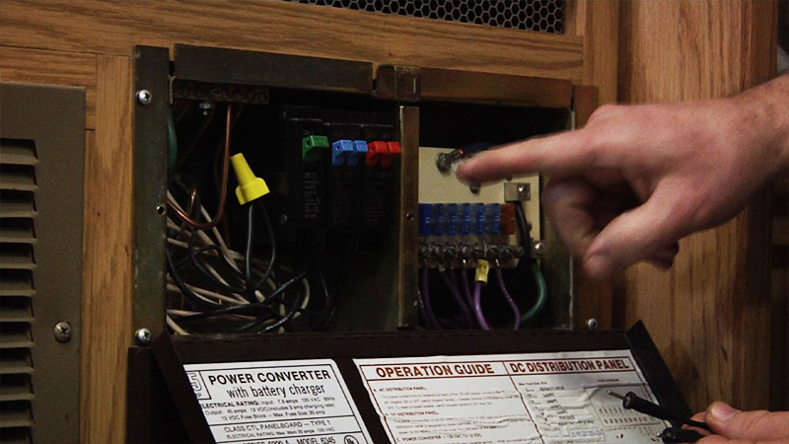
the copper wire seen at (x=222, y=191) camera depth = 101.3 cm
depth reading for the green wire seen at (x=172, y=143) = 97.7 cm
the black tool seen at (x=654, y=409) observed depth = 97.2 cm
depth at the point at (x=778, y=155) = 88.0 cm
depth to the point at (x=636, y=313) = 112.4 cm
